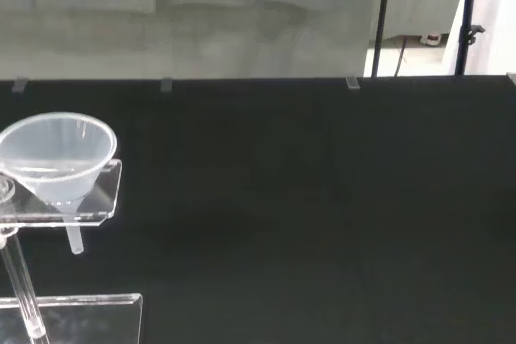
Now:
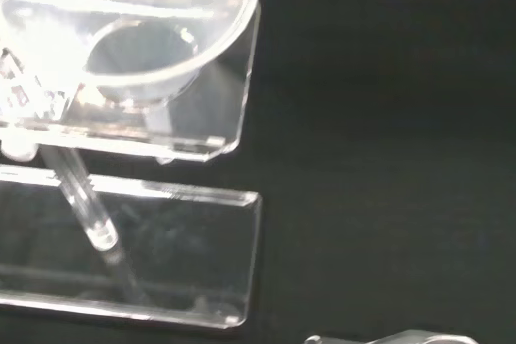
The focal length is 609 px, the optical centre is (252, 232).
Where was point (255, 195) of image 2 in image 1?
[138, 295]
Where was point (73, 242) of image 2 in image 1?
[14, 338]
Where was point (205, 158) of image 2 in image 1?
[98, 224]
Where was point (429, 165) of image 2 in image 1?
[249, 267]
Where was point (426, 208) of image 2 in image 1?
[249, 290]
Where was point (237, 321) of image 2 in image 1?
out of view
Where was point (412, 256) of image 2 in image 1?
[242, 317]
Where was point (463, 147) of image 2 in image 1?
[269, 256]
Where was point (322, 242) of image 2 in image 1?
[185, 316]
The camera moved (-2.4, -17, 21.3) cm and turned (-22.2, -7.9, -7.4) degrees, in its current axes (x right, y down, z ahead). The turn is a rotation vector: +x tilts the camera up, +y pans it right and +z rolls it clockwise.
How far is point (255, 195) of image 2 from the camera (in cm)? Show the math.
Match in image 1: (138, 295)
Lens distortion: small
With the camera's turn undone = (138, 295) rotated by (22.2, 7.9, 7.4) degrees = (230, 45)
Shift in y = 45 - 195 = -150 px
Pixels from centre = 45 - 232 = -187 px
Depth = (focal length · move down - pixels from centre · move ahead) / shift = (609 · (-17) - (-187) · 21.3) / (-150) = (-10353 - (-3983.1)) / (-150) = -6369.9 / (-150) = 42.5 cm
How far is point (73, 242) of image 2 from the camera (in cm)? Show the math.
Match in image 1: (14, 338)
Lens distortion: small
With the camera's turn undone = (14, 338) rotated by (22.2, 7.9, 7.4) degrees = (108, 74)
Shift in y = 74 - 242 = -168 px
Pixels from centre = 74 - 232 = -158 px
Depth = (focal length · move down - pixels from centre · move ahead) / shift = (609 · (-17) - (-158) · 21.3) / (-168) = (-10353 - (-3365.4)) / (-168) = -6987.6 / (-168) = 41.6 cm
